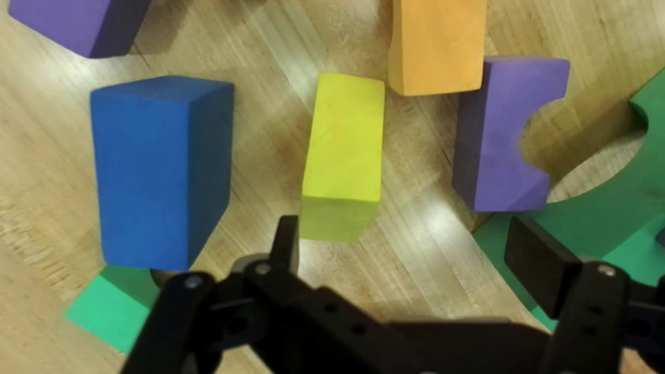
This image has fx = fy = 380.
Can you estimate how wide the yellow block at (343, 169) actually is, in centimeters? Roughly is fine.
4
